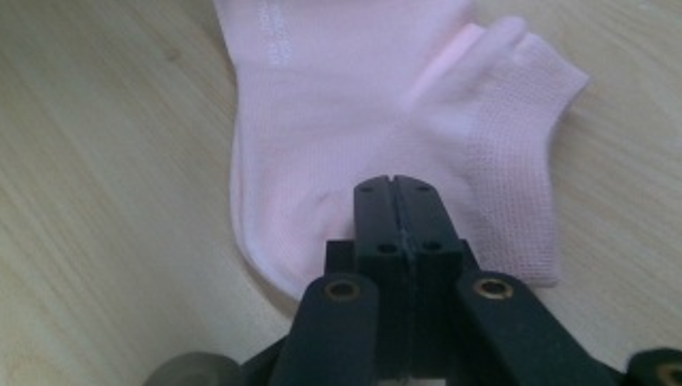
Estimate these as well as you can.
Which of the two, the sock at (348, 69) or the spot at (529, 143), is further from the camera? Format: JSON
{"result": "sock at (348, 69)"}
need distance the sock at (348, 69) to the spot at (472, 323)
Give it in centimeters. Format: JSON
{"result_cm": 9.2}
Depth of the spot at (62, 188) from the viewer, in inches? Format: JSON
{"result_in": 5.3}
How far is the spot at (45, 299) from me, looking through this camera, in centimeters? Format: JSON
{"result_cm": 11.7}
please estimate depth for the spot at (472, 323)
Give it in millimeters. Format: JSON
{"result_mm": 61}
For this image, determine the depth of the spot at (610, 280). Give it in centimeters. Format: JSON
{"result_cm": 10.8}
